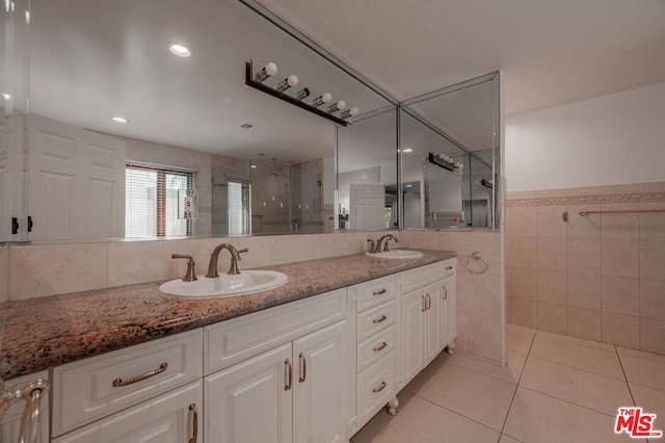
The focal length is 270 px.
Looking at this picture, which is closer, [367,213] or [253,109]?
[253,109]

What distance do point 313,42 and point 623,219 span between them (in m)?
3.07

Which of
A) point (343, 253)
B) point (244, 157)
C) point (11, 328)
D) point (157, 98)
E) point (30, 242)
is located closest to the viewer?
point (11, 328)

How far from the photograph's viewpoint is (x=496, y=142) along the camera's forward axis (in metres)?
2.24

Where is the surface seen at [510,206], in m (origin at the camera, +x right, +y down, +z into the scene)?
(1.97, -0.17, 3.00)

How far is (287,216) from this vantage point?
1721 millimetres

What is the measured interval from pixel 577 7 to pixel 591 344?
2721 millimetres

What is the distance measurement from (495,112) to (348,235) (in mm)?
1579

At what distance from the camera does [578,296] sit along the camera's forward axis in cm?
264

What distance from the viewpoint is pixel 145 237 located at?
45.6 inches

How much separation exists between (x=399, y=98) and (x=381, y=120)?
11.9 inches

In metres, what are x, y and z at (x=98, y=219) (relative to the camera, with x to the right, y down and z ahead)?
(-0.91, -0.01, 1.05)

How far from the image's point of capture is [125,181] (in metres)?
1.11

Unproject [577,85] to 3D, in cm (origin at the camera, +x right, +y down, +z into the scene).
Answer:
(216, -120, 240)

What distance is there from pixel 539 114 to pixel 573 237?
131 centimetres

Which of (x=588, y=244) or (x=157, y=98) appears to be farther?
(x=588, y=244)

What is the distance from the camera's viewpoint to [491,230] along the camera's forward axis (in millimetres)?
2199

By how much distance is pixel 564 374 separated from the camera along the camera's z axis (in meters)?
2.00

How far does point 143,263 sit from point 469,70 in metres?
2.57

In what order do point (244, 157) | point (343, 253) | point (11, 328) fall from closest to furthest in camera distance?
point (11, 328) → point (244, 157) → point (343, 253)

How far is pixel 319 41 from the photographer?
1.83 meters

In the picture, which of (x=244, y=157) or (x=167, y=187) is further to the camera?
(x=244, y=157)

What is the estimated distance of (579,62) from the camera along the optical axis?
6.81 ft
